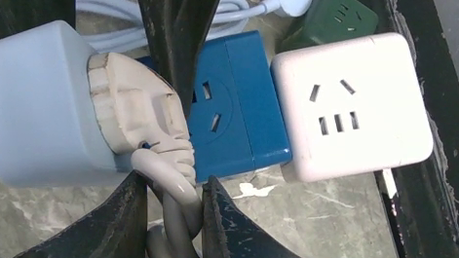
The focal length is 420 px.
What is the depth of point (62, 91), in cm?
11.1
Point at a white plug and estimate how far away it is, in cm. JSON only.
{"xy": [347, 86], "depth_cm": 17.2}
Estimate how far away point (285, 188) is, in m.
0.376
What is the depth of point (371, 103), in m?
0.170
